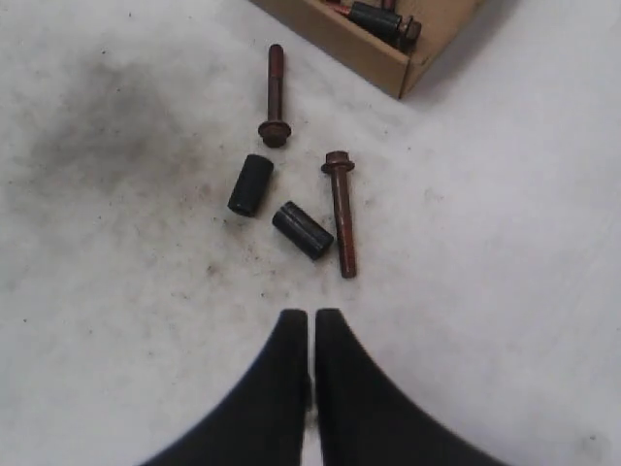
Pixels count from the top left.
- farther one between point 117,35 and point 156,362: Point 117,35
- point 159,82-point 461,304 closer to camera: Point 461,304
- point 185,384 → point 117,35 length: 23.6 cm
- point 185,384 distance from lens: 25.6 cm
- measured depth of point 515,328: 26.3 cm
